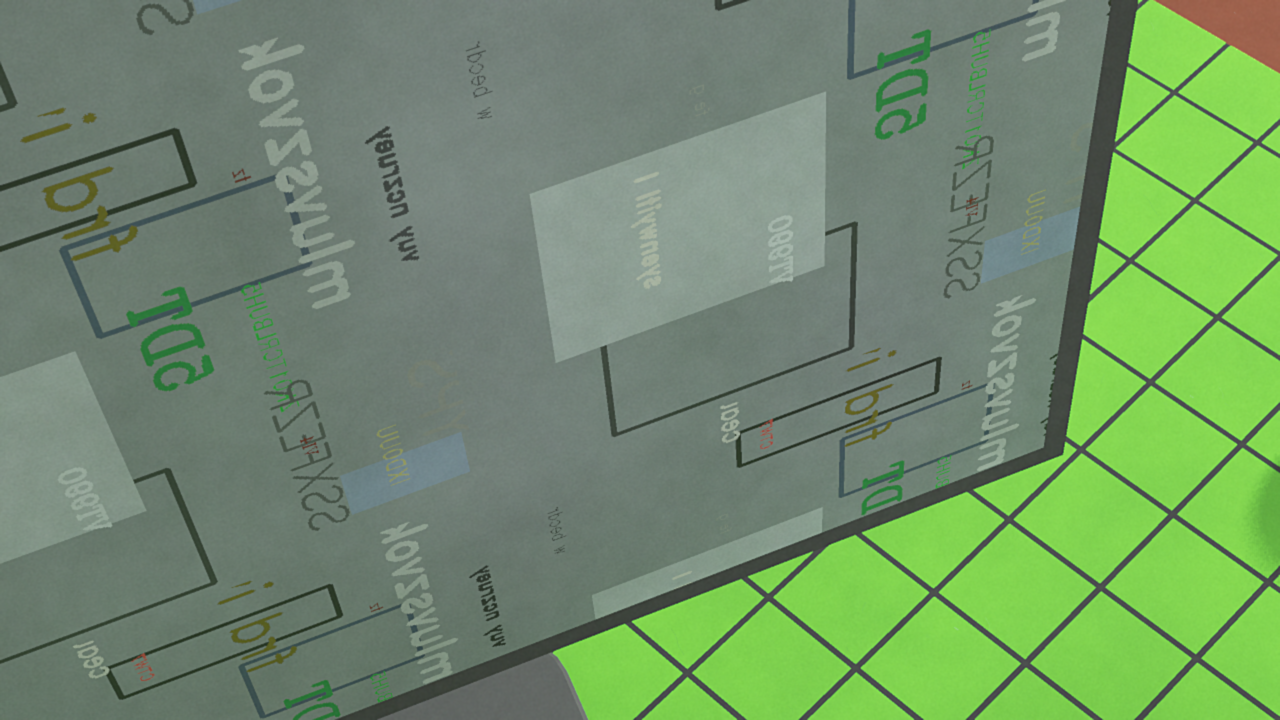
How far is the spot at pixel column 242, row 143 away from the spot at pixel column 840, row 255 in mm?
192
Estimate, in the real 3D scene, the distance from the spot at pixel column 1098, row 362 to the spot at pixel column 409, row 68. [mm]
527
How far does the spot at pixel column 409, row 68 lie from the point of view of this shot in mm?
509
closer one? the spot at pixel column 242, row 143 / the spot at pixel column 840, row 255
spot at pixel column 242, row 143
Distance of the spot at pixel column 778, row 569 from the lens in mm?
915
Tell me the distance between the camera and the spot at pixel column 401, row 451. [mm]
619
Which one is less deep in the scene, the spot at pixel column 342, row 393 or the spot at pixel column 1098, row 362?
spot at pixel column 342, row 393
